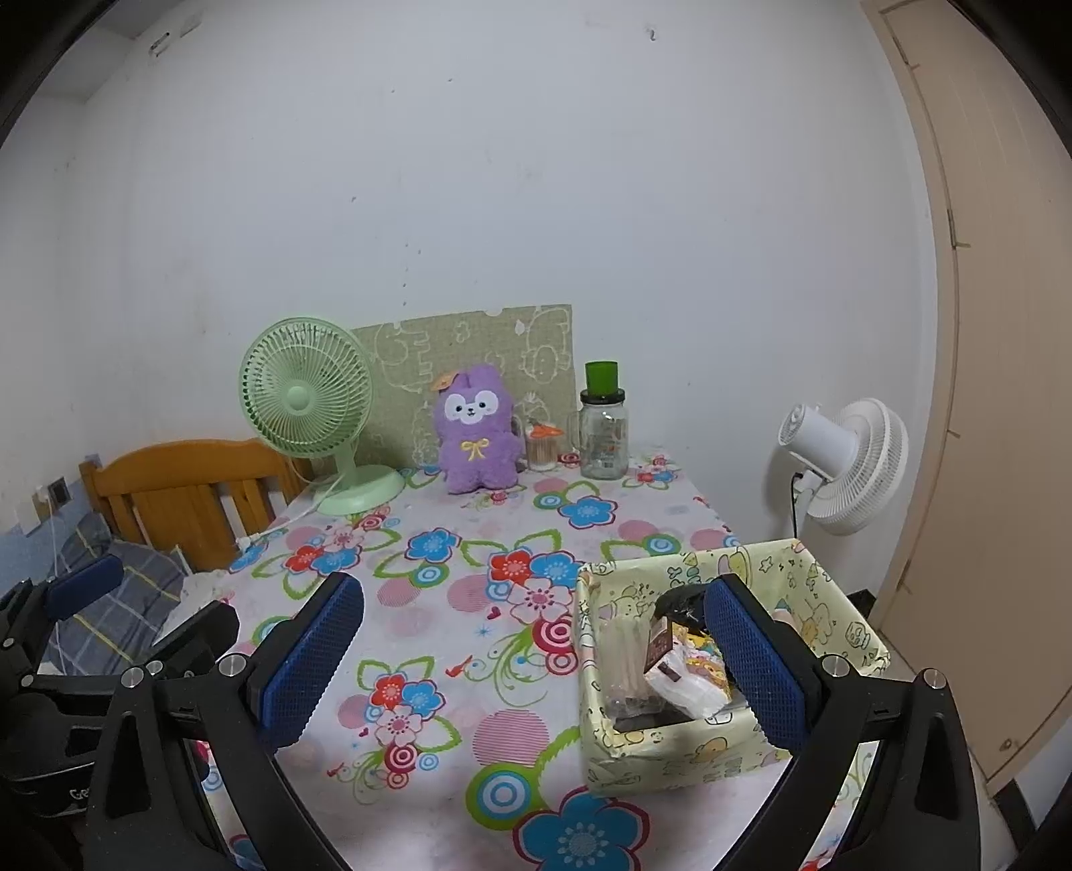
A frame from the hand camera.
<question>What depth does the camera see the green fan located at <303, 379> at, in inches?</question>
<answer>20.1 inches</answer>
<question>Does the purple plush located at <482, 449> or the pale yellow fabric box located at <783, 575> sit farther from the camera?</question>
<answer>the purple plush</answer>
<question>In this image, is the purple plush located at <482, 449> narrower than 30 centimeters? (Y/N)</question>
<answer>Y</answer>
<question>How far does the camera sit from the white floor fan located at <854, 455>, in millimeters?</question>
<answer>616 millimeters</answer>
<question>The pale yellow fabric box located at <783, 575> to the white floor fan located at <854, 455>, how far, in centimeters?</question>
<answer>52.0 centimeters</answer>
